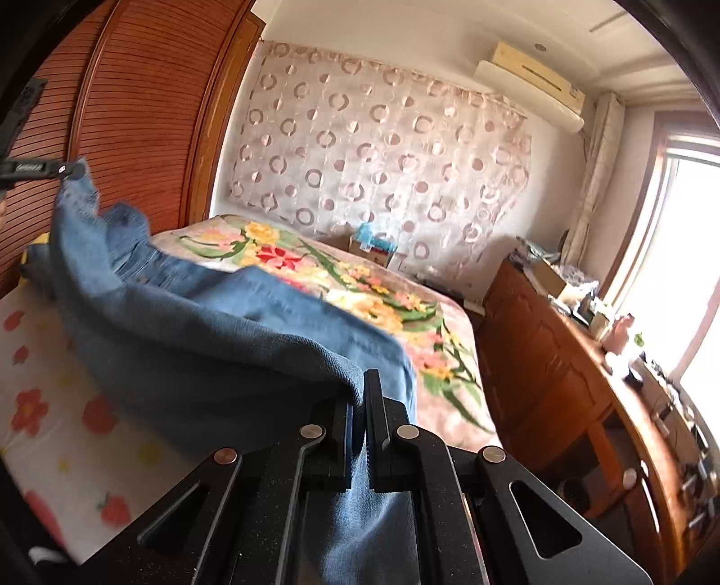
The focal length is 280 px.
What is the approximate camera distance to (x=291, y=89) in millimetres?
1521

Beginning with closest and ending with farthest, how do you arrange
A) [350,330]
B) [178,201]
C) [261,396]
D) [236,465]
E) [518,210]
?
[236,465] < [261,396] < [350,330] < [178,201] < [518,210]

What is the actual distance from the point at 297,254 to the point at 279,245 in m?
0.104

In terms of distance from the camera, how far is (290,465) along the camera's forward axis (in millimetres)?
62

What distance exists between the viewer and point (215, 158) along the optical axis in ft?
5.561

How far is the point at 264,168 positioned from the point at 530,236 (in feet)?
6.708

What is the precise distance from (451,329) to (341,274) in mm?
516

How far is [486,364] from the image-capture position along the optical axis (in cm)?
167.1

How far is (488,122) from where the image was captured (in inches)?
56.61

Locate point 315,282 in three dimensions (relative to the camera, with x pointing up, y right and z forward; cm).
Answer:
(10.5, -15.1, 104.6)

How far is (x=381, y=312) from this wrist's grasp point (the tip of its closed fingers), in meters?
0.895

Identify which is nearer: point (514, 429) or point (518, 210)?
point (514, 429)

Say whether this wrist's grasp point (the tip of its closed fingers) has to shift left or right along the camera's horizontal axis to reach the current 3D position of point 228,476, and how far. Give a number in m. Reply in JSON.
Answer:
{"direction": "left", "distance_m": 0.033}

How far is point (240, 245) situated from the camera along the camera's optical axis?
1057 millimetres

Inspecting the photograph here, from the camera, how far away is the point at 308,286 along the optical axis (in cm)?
100.0

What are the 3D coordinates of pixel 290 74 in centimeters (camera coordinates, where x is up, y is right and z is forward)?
(172.4, -46.9, 146.6)

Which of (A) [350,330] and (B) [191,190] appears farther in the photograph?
(B) [191,190]

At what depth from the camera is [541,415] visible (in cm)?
101.4

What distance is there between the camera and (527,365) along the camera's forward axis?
1.267m

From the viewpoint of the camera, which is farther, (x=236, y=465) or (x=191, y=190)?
(x=191, y=190)

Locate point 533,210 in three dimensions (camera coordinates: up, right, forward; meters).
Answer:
(0.735, 1.317, 1.663)

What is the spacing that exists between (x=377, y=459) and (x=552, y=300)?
5.251 feet

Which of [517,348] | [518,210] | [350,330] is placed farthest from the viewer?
[518,210]

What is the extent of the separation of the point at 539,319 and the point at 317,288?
119.0 centimetres

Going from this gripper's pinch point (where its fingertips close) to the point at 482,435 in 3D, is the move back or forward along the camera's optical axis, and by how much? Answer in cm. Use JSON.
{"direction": "forward", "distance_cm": 47.0}

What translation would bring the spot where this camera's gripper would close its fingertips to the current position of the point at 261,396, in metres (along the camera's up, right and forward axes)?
(-0.005, -0.046, -0.003)

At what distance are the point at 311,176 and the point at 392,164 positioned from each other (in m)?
0.575
